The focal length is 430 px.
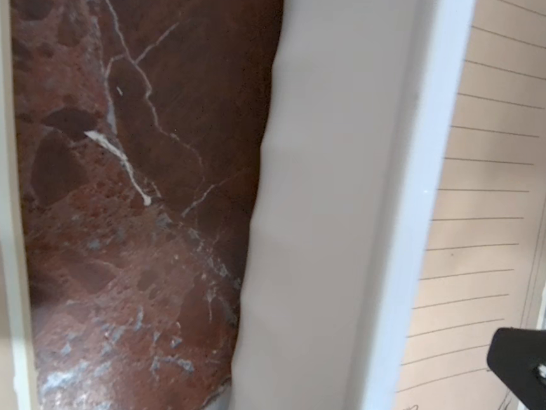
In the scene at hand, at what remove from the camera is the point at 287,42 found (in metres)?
0.122

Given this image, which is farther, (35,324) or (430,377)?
(430,377)

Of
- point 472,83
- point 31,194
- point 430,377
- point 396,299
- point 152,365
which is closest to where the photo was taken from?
point 396,299

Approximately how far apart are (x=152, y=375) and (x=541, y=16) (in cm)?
21.3

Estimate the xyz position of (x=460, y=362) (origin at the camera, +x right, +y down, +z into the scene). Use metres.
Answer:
(0.087, 0.071, 0.229)

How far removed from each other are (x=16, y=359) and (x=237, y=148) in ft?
0.287

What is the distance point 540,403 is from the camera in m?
0.167

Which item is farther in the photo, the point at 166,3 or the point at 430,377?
the point at 430,377

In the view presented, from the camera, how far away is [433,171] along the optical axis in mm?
76

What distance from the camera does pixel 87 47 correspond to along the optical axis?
10.5 cm

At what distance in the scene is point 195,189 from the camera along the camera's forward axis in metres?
0.131

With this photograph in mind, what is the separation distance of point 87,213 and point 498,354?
0.516ft

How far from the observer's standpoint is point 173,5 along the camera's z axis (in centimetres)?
11.7

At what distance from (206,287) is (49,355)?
52 millimetres

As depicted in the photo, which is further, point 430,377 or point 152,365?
point 430,377

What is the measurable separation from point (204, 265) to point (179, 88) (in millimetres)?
53

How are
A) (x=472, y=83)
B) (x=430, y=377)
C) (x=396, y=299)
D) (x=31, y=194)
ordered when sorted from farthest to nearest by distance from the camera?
(x=430, y=377)
(x=472, y=83)
(x=31, y=194)
(x=396, y=299)

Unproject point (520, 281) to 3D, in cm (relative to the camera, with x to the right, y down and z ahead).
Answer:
(12.1, 3.6, 24.5)

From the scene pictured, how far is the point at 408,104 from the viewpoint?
7.5 cm

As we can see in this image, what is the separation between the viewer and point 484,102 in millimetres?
200

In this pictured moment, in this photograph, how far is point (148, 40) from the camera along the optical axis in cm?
11.4

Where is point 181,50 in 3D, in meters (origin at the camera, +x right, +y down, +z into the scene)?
(-0.027, -0.042, 0.121)

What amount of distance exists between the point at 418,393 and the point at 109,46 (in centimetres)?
19.3
